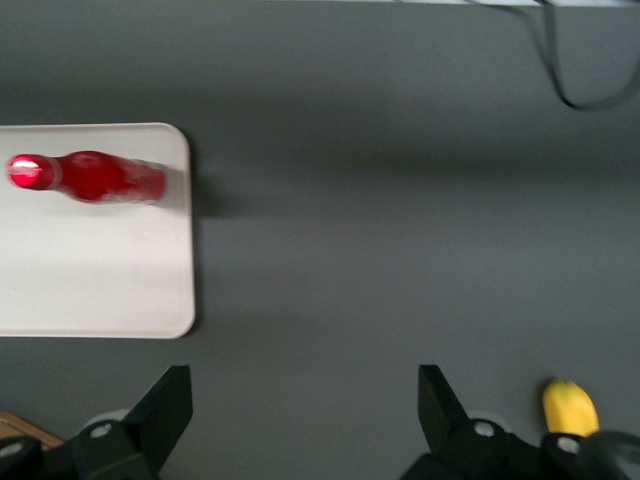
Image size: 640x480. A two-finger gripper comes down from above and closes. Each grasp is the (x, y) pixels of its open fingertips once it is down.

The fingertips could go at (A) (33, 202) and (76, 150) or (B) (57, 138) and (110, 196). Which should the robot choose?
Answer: A

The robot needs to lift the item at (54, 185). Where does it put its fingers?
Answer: [[47, 141], [66, 204]]

